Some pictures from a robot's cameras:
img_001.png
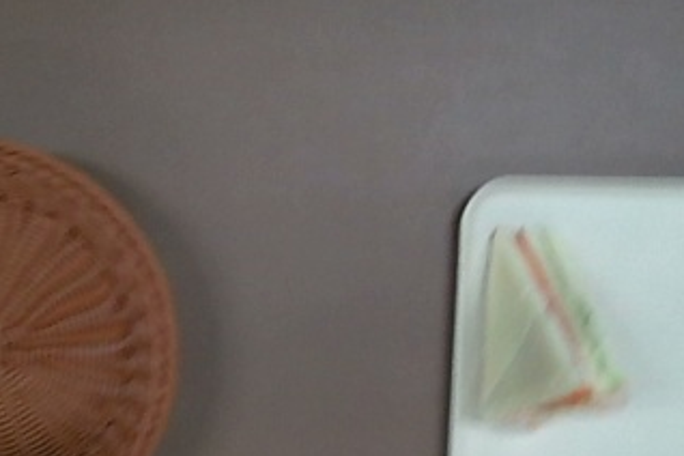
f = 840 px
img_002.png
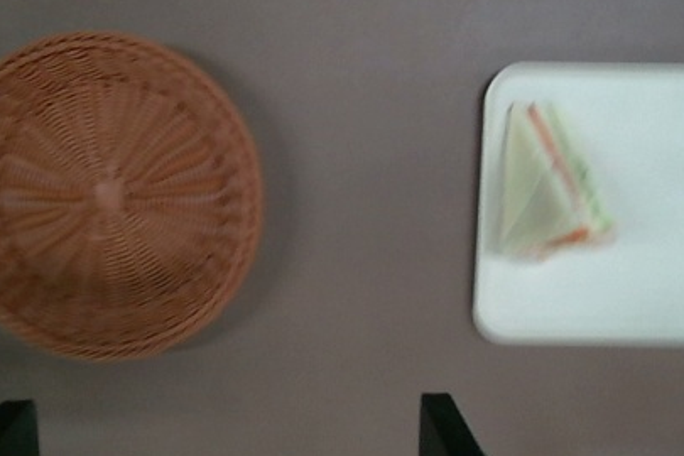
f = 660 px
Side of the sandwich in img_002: right.
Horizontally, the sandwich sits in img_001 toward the right.
